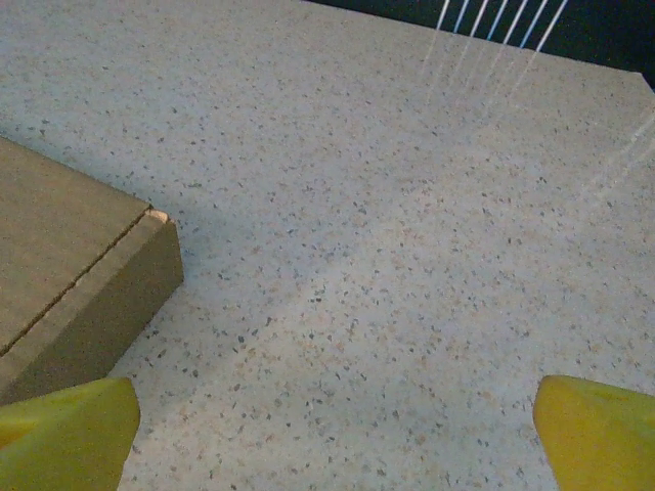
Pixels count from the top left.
Which is the far one, the spot at x=513, y=70 or the spot at x=93, y=97?
[a] the spot at x=93, y=97
[b] the spot at x=513, y=70
b
Guess how far the spot at x=301, y=331 is from the lens.
[a] 96.0 cm
[b] 56.3 cm
[c] 19.4 cm
[d] 33.0 cm
c
is the spot at x=298, y=327 closer than 10 cm to the camera
[a] Yes
[b] No
b
Find the distance between the spot at x=149, y=380 and the camera.
[a] 17.0 cm
[b] 32.2 cm
[c] 8.9 cm
[d] 4.7 cm
a
